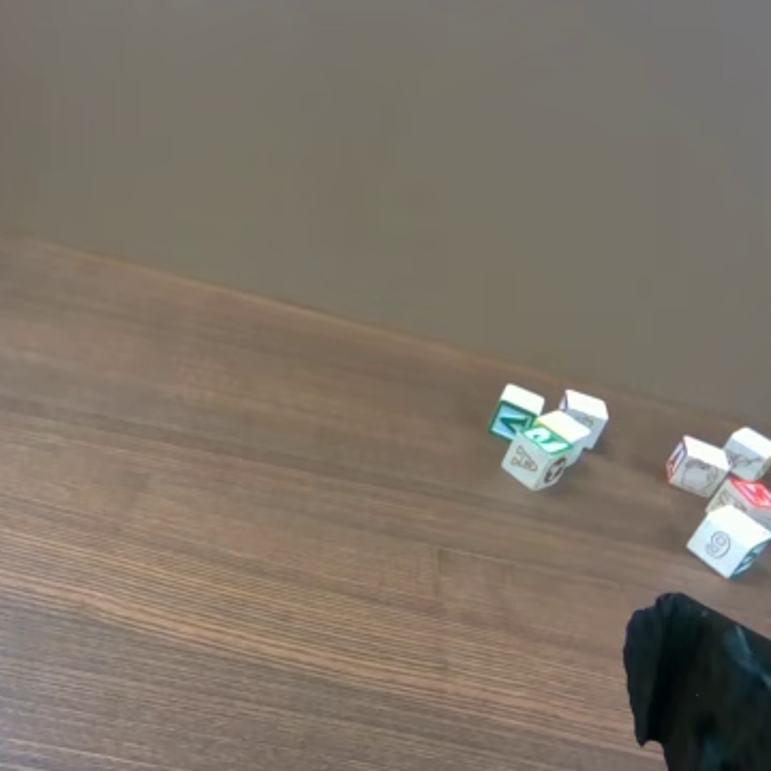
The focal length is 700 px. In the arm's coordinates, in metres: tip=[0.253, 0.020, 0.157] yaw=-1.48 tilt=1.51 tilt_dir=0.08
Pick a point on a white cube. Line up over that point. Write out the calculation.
White cube: at (731, 538)
Going straight down, the gripper lands: below the image
Error right in the image ≈ 0.297 m
Error up in the image ≈ 0.254 m
Image right, in the arm's axes = (cos(yaw), sin(yaw)) = (cos(-1.48), sin(-1.48)) = (0.091, -0.996)
Image up, in the arm's axes = (-sin(yaw), cos(yaw)) = (0.996, 0.091)
Move = error right * image right + error up * image up = 0.297 * (0.091, -0.996) + 0.254 * (0.996, 0.091) = (0.280, -0.273) m
Target = tip + move = (0.253, 0.020) + (0.280, -0.273) = (0.533, -0.253) m
Length of the move = sqrt(0.280^2 + (-0.273)^2) = 0.391 m
Lined up to begin with (within 0.02 m)? 0.391 >= 0.02, so no
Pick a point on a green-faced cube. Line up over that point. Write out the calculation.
Green-faced cube: at (540, 452)
Going straight down, the gripper lands: below the image
Error right in the image ≈ 0.187 m
Error up in the image ≈ 0.305 m
Image right, in the arm's axes = (cos(yaw), sin(yaw)) = (cos(-1.48), sin(-1.48)) = (0.091, -0.996)
Image up, in the arm's axes = (-sin(yaw), cos(yaw)) = (0.996, 0.091)
Move = error right * image right + error up * image up = 0.187 * (0.091, -0.996) + 0.305 * (0.996, 0.091) = (0.321, -0.158) m
Target = tip + move = (0.253, 0.020) + (0.321, -0.158) = (0.574, -0.138) m
Length of the move = sqrt(0.321^2 + (-0.158)^2) = 0.358 m
Lined up to begin with (within 0.02 m)? 0.358 >= 0.02, so no
